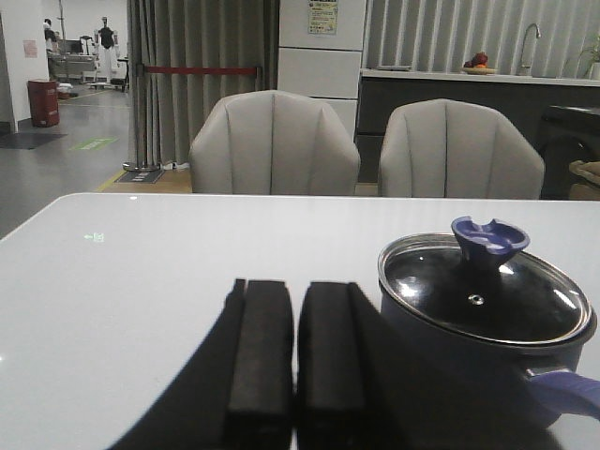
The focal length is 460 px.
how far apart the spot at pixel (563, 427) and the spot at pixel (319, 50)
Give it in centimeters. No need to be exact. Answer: Roughly 310 centimeters
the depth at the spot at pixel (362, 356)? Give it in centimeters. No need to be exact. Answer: Roughly 9 centimeters
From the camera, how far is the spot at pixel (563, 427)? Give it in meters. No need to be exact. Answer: Roughly 0.36 meters
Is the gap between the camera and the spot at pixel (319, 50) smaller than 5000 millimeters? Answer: Yes
